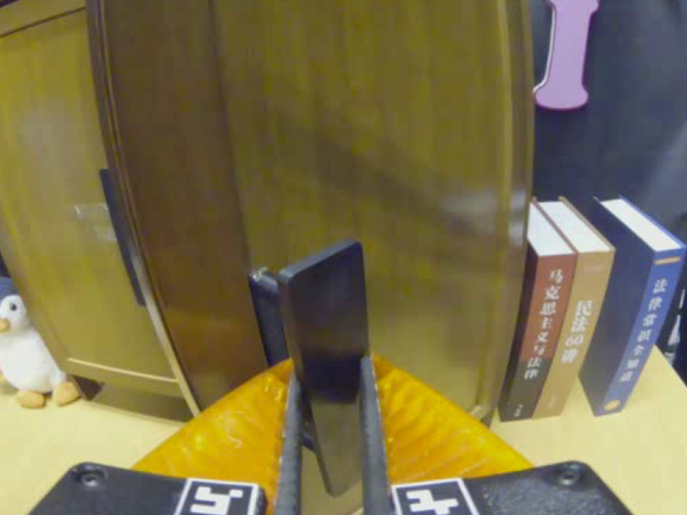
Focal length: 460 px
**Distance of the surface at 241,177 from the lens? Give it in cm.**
The distance from the camera to the surface at 241,177 is 15 centimetres.

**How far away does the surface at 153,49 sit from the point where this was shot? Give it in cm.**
The surface at 153,49 lies at roughly 11 centimetres from the camera.

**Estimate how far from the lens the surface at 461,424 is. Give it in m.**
Measured from the camera, the surface at 461,424 is 0.11 metres away.

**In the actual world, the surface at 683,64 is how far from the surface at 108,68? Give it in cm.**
Going straight from the surface at 683,64 to the surface at 108,68 covers 116 centimetres.

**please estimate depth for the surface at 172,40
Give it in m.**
In this image, the depth of the surface at 172,40 is roughly 0.12 metres.

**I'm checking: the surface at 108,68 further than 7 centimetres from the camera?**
yes

